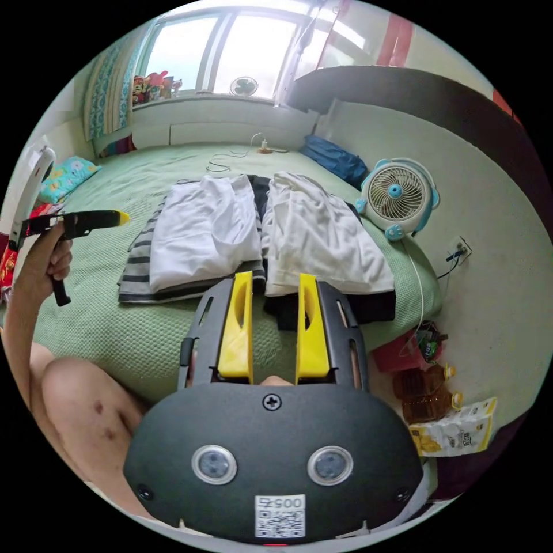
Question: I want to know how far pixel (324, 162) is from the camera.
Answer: 94.1 centimetres

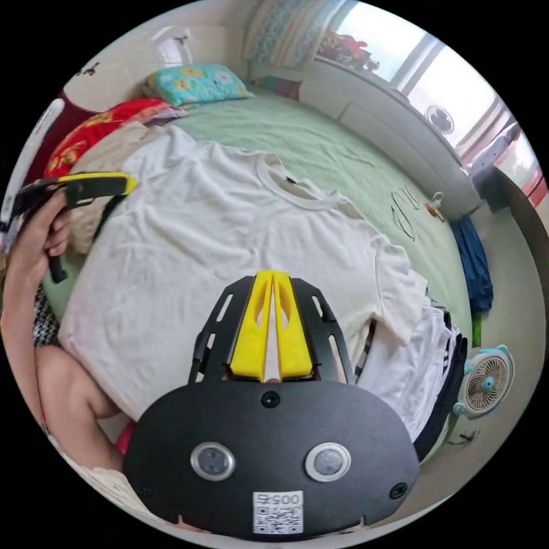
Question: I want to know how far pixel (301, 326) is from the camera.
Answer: 7.6 centimetres

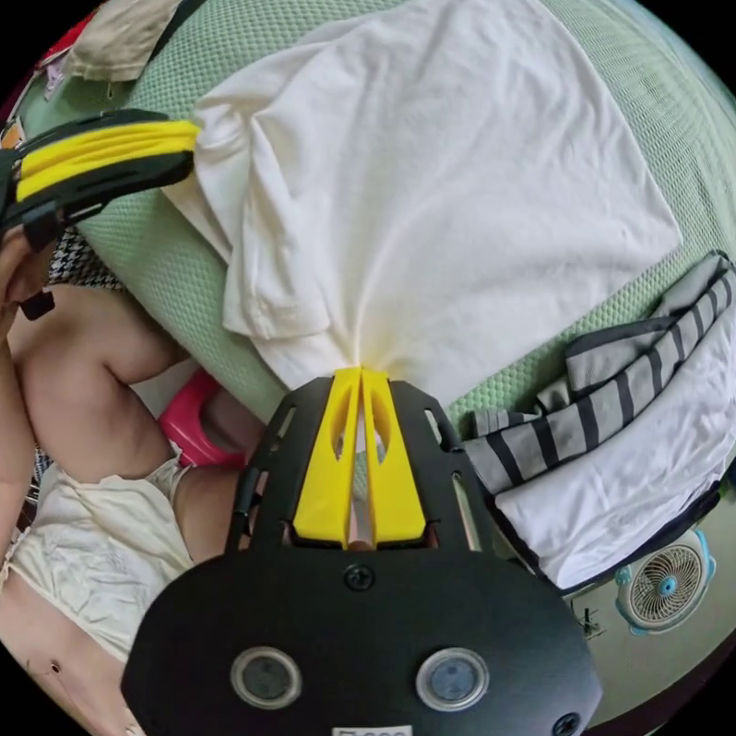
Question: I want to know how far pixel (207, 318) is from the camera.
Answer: 16.4 centimetres

